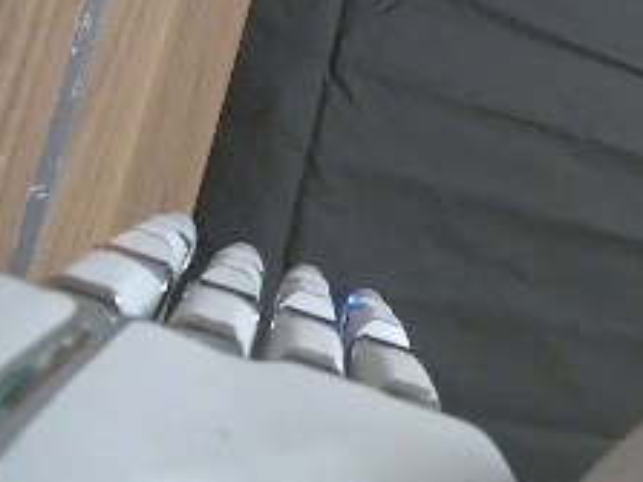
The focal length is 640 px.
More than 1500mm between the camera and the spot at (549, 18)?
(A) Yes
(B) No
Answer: B
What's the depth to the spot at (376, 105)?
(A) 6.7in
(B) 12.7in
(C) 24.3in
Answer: C
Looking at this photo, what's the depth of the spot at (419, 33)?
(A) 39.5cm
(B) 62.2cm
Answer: B
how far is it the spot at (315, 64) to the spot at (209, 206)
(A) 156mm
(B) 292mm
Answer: A
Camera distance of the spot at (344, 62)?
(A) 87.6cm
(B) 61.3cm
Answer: B
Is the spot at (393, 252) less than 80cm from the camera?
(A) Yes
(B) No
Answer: A
